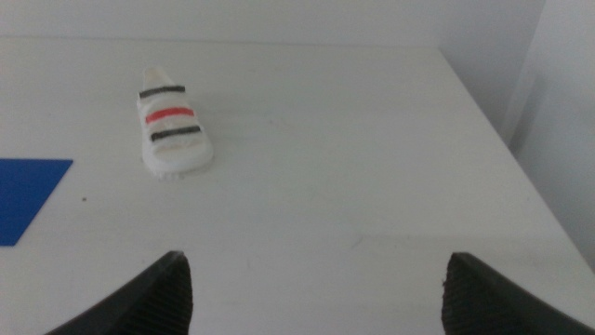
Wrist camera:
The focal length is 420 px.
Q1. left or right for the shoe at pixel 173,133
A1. left

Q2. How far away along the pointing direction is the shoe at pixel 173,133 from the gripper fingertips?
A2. 9.5 in

